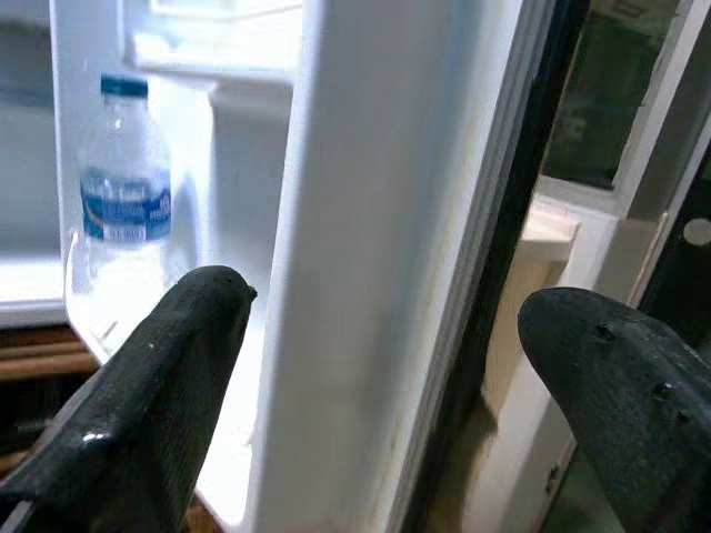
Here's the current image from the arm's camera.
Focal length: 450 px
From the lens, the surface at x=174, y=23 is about twenty-eight centimetres away.
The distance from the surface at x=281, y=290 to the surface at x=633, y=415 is fourteen centimetres.
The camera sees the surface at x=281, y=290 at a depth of nineteen centimetres.
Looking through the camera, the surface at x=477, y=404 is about twenty-five centimetres away.
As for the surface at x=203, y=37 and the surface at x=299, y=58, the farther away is the surface at x=203, y=37.
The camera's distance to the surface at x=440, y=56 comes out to nineteen centimetres.
